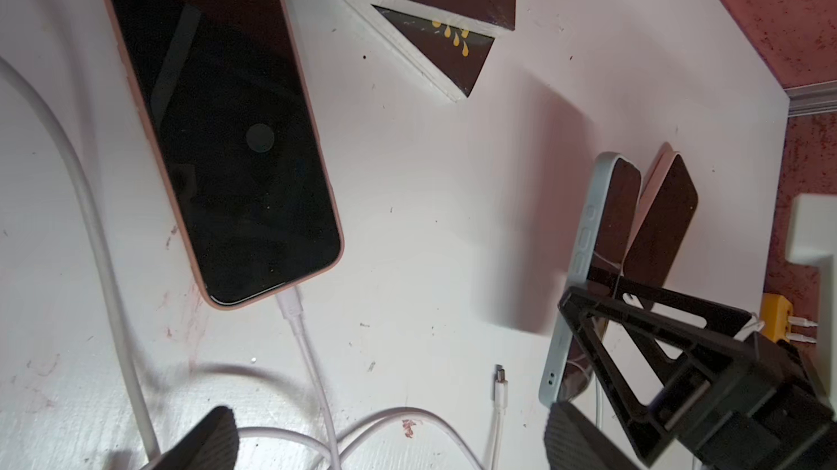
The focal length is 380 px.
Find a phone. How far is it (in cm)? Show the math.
Position in the image: (198, 9)
Endpoints: (149, 140), (307, 97)
Size in pixels = √((307 − 149)² + (140 − 97)²) = 164 px
Actual size ≈ 7.3 cm
Depth = focal length × actual size ÷ size in pixels = 380 × 7.3 ÷ 164 = 16.9 cm
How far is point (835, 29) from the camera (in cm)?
48.8
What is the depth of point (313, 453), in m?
0.214
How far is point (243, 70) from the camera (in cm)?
18.1
